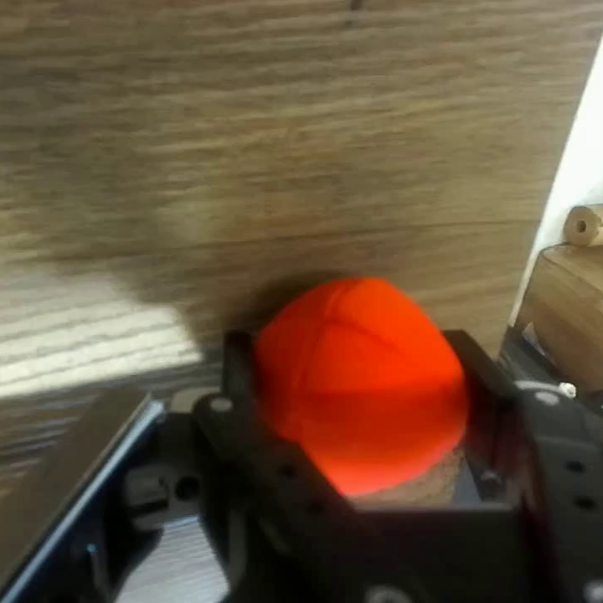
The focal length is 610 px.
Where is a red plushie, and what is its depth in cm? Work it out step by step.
Pixel: (364, 385)
Opposite edges: (288, 303), (433, 467)
Size in pixels = √((433 - 288)² + (467 - 303)²) = 219 px
Actual size ≈ 5.0 cm
Distance from the camera = focal length × actual size / size in pixels = 610 × 5.0 / 219 = 13.9 cm
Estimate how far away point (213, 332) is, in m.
0.161
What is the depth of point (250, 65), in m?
0.126
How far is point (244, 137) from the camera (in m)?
0.134
